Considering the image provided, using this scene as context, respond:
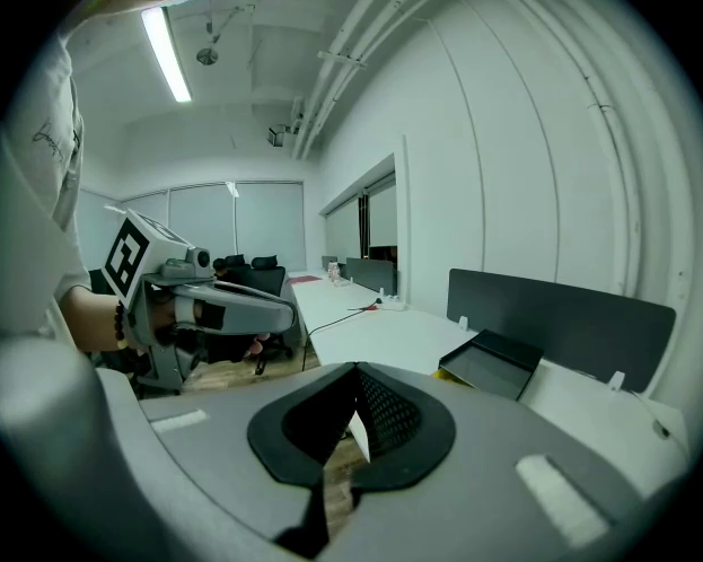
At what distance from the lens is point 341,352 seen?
0.57 meters

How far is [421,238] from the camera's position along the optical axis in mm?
956

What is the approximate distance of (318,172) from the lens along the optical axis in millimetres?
2876

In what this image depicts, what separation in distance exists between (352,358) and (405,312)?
0.47 metres

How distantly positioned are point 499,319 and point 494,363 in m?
0.24

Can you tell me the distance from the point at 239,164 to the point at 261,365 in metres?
3.13

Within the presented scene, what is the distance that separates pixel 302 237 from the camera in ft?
9.80

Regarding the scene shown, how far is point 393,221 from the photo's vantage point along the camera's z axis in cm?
146.1

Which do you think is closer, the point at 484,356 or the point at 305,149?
the point at 484,356

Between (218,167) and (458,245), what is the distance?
11.769 ft

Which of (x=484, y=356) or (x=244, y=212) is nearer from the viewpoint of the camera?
(x=484, y=356)

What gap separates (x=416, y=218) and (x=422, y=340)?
718mm

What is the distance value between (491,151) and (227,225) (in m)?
3.31

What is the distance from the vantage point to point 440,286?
2.852ft

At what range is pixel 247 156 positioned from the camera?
2.32m

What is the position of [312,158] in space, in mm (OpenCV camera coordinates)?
(-758, -2316, 2782)

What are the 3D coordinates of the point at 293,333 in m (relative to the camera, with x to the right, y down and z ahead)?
(-0.805, 0.734, 2.271)

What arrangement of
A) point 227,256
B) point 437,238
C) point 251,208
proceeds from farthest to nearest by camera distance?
point 251,208 > point 227,256 > point 437,238

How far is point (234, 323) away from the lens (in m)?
0.12

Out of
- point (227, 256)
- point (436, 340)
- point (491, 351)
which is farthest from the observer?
point (227, 256)

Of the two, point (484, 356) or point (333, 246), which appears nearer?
point (484, 356)

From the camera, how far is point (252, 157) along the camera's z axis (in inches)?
92.83

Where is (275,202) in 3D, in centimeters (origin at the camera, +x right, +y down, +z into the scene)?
(-132.8, -137.1, 270.0)
